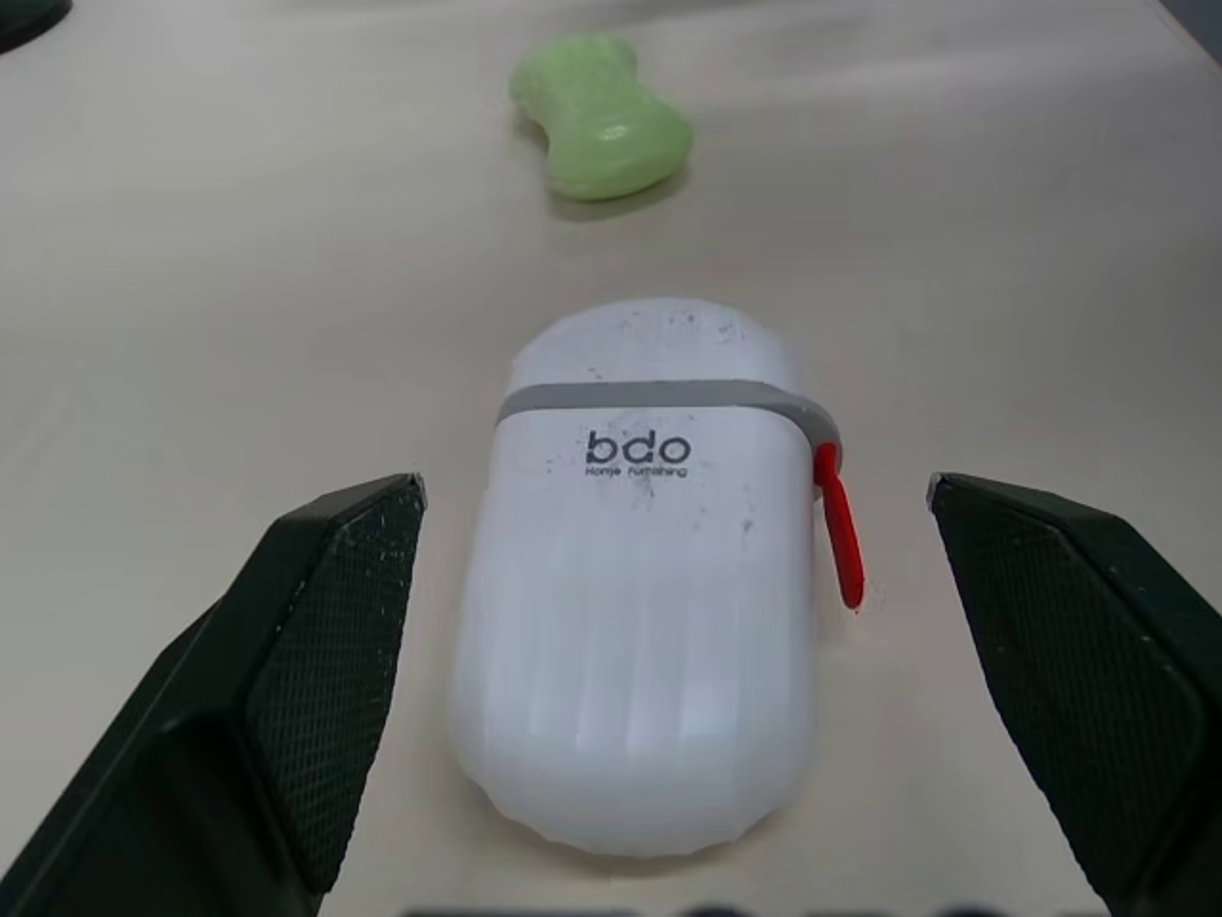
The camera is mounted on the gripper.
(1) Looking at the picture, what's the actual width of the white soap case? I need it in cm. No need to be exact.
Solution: 6 centimeters
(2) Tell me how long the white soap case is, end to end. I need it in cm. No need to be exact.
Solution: 11 centimeters
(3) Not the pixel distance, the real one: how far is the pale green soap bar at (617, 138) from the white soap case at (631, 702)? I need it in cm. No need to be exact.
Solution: 19 centimeters
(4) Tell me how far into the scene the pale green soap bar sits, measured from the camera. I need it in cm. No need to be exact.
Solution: 24 centimeters
